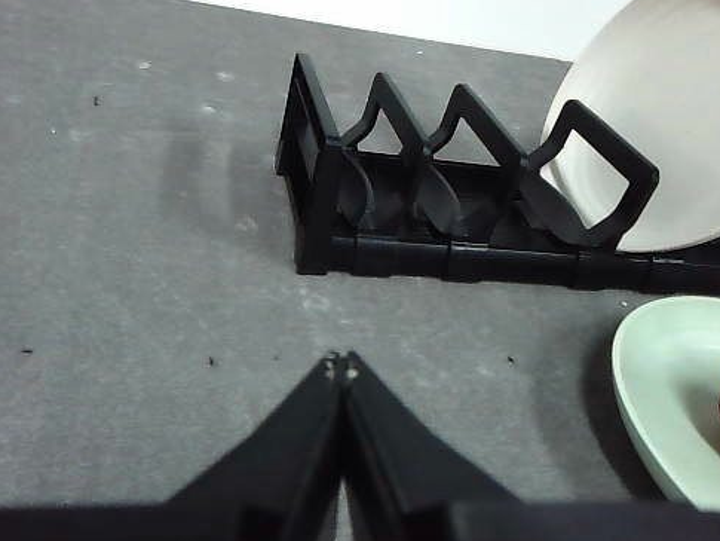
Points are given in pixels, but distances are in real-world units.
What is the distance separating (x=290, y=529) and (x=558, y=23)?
32.43 inches

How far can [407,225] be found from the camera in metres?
0.39

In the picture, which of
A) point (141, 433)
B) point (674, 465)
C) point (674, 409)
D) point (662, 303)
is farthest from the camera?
point (662, 303)

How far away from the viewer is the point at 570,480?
0.933 ft

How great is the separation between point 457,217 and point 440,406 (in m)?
0.12

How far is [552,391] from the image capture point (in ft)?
1.07

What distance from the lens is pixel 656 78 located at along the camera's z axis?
17.77 inches

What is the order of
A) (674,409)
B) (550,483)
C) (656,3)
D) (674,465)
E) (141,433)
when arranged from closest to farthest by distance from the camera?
(141,433) → (550,483) → (674,465) → (674,409) → (656,3)

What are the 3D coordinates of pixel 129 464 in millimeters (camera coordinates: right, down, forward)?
(-81, 68, 241)

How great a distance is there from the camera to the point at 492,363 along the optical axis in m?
0.33

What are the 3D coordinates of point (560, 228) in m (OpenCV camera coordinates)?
(0.123, -0.026, 0.419)

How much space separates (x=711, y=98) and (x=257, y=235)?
0.29 metres

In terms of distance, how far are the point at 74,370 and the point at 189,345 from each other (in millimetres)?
47

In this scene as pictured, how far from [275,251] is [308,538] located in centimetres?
28.0

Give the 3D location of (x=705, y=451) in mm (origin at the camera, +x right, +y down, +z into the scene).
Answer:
(155, 81, 314)

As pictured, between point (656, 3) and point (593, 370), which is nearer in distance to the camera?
point (593, 370)

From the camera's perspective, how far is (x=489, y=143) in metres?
0.39

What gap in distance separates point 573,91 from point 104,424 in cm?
38.8

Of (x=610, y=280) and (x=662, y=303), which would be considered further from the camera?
(x=610, y=280)

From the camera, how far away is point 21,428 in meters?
0.24

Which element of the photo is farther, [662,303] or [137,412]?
[662,303]

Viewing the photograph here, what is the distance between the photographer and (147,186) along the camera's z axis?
1.268ft

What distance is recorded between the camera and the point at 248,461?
8.9 centimetres
